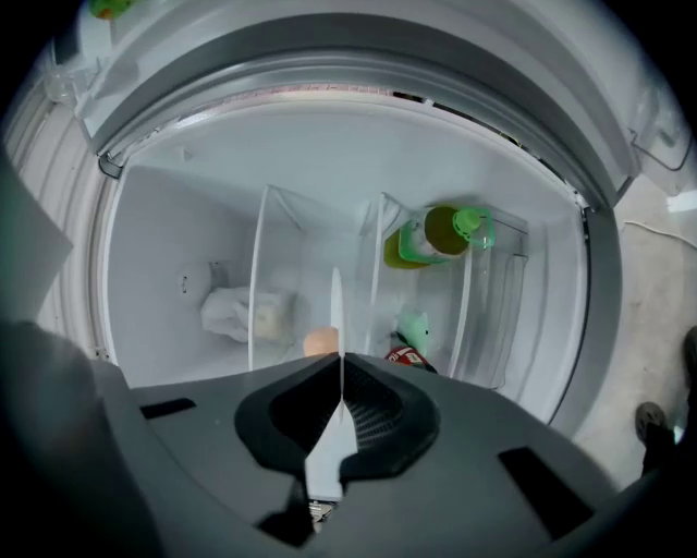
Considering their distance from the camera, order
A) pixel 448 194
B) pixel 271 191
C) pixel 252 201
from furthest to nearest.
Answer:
pixel 252 201
pixel 271 191
pixel 448 194

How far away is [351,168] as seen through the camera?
206 mm

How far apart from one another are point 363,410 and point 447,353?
0.576 meters

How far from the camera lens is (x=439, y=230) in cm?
24.5

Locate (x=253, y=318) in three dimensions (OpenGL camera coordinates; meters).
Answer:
(-0.164, -0.071, -0.257)

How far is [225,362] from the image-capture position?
357 millimetres

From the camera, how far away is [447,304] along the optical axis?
0.536 metres

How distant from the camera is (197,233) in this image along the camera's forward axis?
1.000 feet

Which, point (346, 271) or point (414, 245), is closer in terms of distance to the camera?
point (414, 245)

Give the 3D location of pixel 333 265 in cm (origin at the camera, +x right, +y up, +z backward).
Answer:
(-4.8, 4.0, -54.1)

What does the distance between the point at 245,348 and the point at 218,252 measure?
0.307 meters

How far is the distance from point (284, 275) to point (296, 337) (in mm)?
216

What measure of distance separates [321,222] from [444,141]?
1.210ft

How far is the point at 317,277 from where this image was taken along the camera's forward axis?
54.0 centimetres

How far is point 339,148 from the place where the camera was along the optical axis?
169mm

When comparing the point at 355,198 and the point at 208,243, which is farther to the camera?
the point at 208,243

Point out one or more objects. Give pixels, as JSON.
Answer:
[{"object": "plate", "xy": [335, 311]}, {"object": "pale bag", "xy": [245, 315]}, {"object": "egg", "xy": [318, 341]}]

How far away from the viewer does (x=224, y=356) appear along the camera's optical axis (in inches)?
14.95
